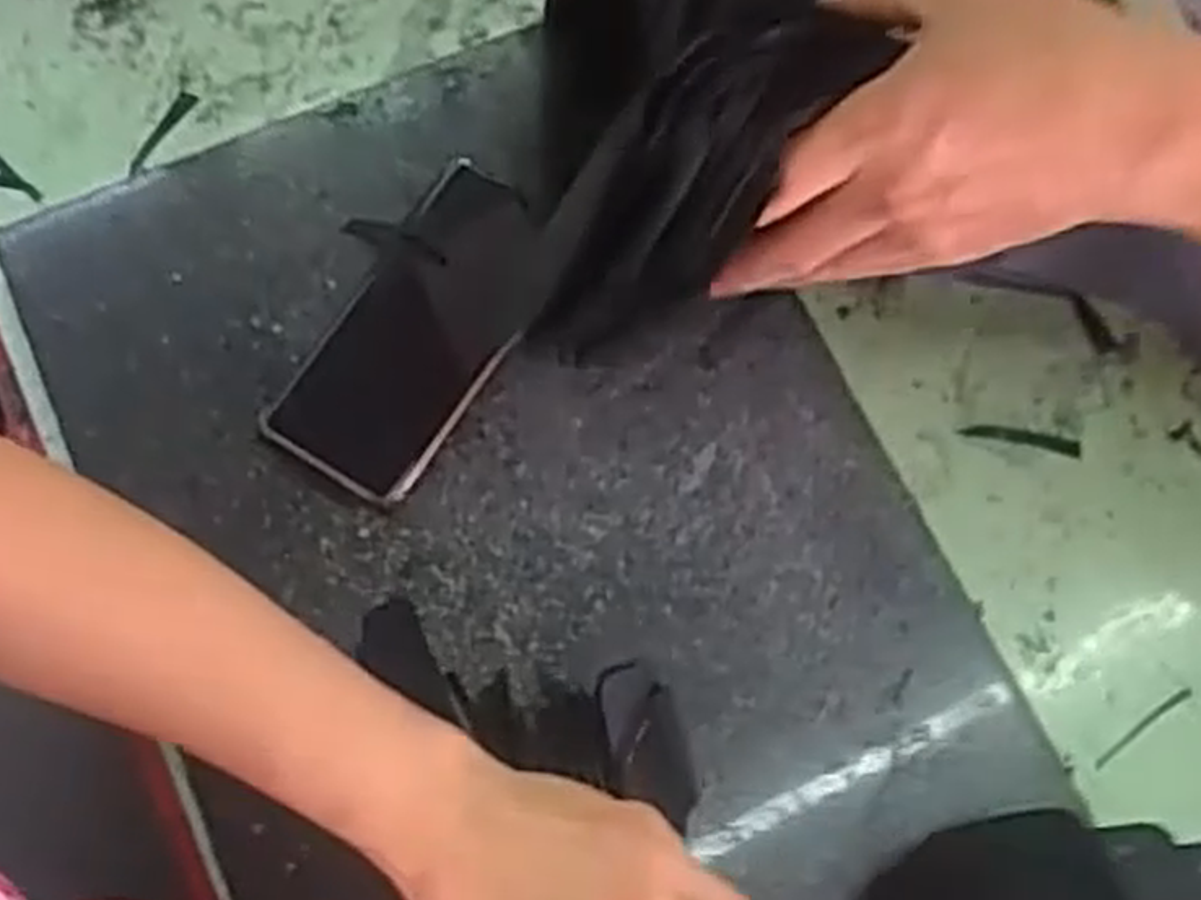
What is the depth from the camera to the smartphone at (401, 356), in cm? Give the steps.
Opposite edges: (491, 177), (330, 483)
Real size across the line of sight ~ 15.8 cm
Size in pixels = sqrt((491 - 330)**2 + (483 - 177)**2) = 346 px
Focal length ~ 1300 px
Depth = focal length * real size / size in pixels = 1300 * 15.8 / 346 = 59.4 cm
